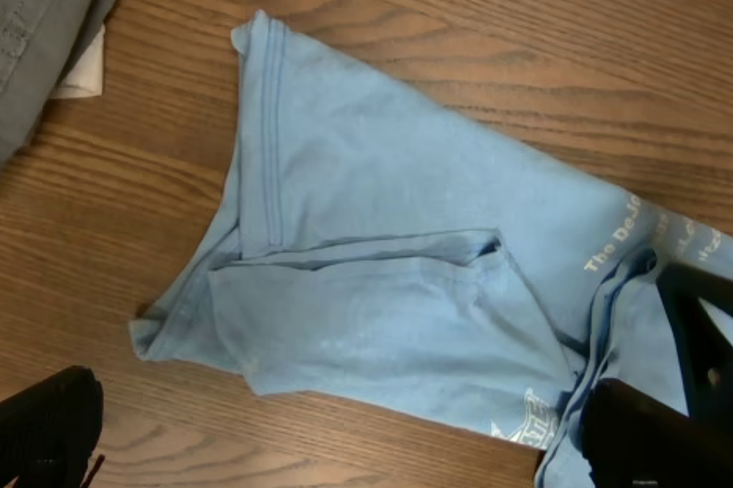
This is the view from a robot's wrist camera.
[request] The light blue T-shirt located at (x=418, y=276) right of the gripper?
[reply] yes
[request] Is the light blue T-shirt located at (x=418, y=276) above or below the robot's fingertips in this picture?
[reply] above
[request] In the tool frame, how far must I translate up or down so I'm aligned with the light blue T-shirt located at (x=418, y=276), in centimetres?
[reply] down 9.4
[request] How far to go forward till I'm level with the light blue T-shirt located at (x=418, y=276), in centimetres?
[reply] 18.6
